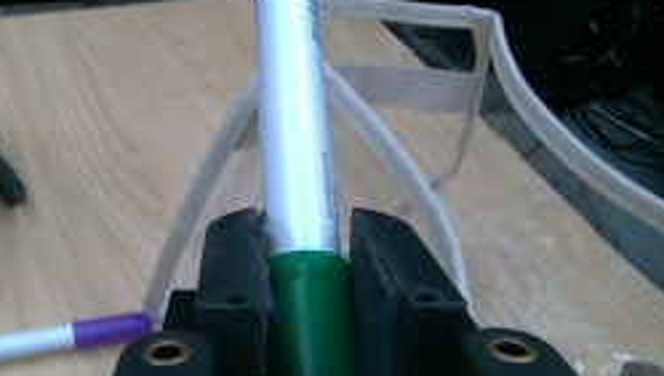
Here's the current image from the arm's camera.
Depth to the purple marker at (25, 345), please.

~30.9 centimetres.

Depth to point (622, 164), please.

~180.0 centimetres.

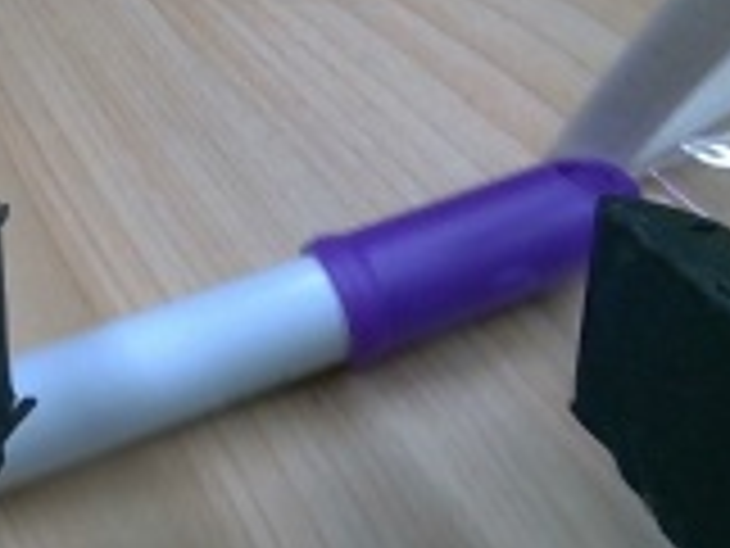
Depth to the cap at (464, 255), please.

~12.8 centimetres.

Depth to point (34, 504), please.

~11.9 centimetres.

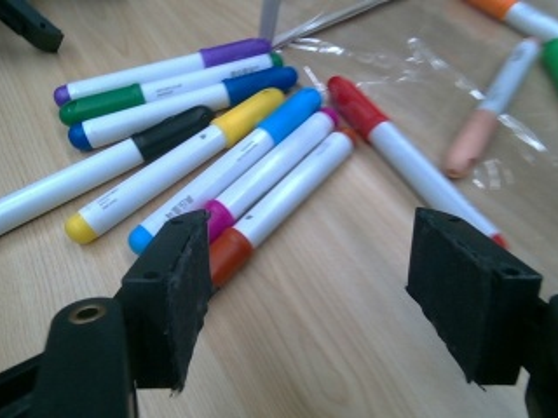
Depth to the orange-capped marker at (276, 209), please.

~18.0 centimetres.

Depth to point (367, 361), please.

~15.8 centimetres.

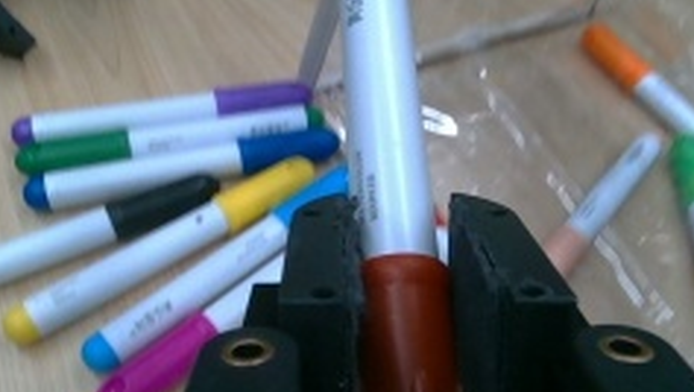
Depth to point (77, 4), please.

~34.7 centimetres.

Depth to point (402, 352), please.

~8.9 centimetres.

